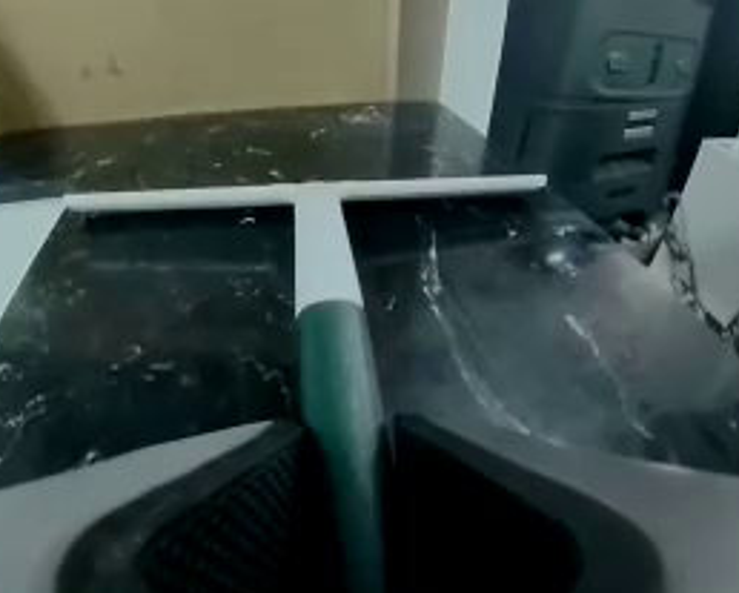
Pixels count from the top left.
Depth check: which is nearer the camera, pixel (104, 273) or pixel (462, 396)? Pixel (462, 396)
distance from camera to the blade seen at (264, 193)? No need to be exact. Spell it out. Twenty centimetres
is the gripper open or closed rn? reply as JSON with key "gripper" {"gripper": "closed"}
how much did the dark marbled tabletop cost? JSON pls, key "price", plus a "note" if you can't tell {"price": null, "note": "can't tell the price from a photo"}
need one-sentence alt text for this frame A gripper holds a T-shaped tool with a green and white handle over a black marbled surface.
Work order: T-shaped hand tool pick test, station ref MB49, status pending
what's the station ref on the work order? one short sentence The station ref is MB49.
